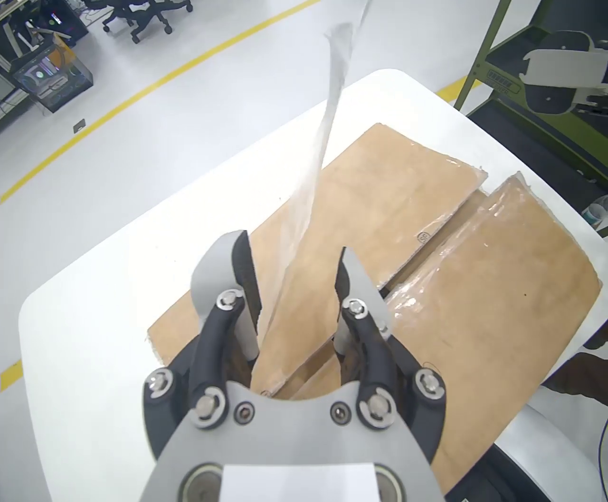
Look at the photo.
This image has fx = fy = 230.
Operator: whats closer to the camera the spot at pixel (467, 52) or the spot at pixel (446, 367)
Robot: spot at pixel (446, 367)
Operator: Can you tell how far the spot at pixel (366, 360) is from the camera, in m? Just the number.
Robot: 0.07
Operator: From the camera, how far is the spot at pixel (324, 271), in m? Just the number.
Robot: 0.19
